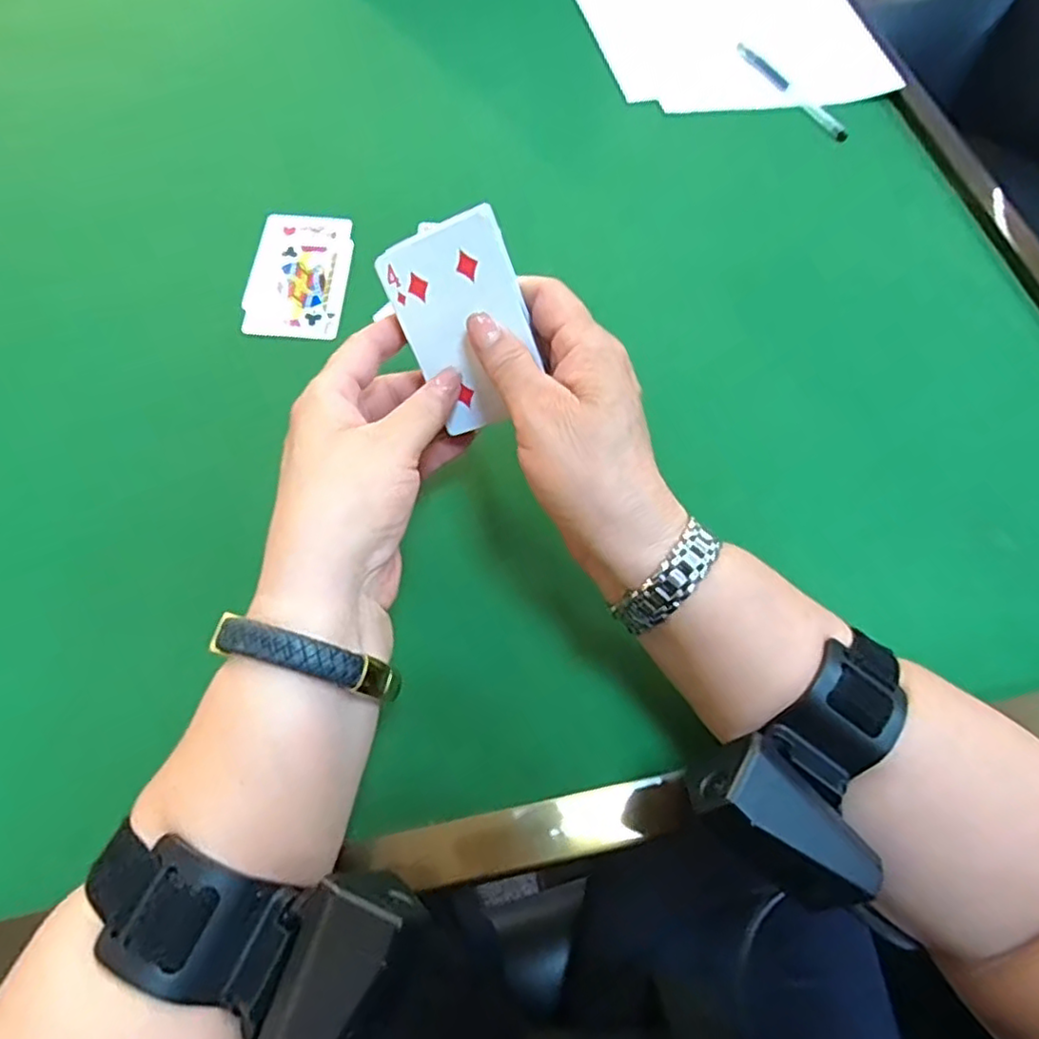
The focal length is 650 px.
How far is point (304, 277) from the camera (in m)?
0.421
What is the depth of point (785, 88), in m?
0.533
